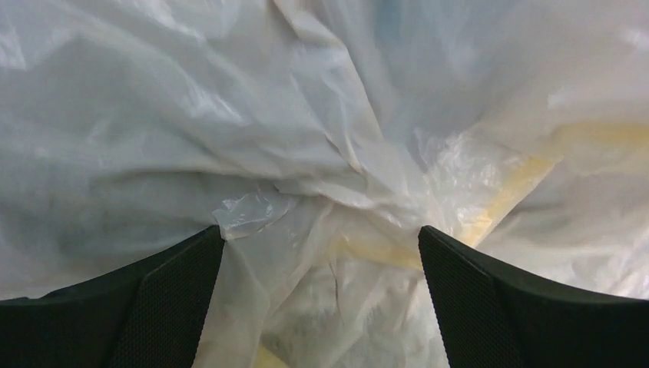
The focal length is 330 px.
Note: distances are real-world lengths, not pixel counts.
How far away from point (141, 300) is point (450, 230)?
5.25 inches

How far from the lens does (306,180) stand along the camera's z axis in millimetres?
149

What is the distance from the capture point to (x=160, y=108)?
0.440 feet

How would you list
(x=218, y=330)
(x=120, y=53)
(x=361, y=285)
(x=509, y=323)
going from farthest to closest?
(x=361, y=285) → (x=218, y=330) → (x=120, y=53) → (x=509, y=323)

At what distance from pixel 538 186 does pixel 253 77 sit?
0.499 feet

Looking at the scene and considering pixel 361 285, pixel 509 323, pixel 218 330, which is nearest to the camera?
pixel 509 323

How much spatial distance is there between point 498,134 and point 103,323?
0.178 metres

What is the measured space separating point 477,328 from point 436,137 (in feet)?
0.314

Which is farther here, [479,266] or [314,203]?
[314,203]

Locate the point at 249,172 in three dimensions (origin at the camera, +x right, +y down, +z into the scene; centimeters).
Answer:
(-3.3, -0.5, 14.4)

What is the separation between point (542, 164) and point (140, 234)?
19.8cm

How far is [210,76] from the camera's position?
0.451 feet

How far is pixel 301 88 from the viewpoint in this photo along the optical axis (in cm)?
14.7

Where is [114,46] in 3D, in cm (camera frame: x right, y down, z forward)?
(-8.2, -5.4, 12.8)

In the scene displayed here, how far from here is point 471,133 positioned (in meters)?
0.168

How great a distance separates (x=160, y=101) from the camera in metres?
0.133

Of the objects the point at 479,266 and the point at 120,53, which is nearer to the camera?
the point at 479,266

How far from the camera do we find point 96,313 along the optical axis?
68mm

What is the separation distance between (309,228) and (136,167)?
7.7cm

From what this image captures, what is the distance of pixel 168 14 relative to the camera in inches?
5.21

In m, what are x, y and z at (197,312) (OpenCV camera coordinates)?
(-0.047, 0.047, 0.120)

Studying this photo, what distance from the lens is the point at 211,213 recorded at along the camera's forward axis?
145 mm
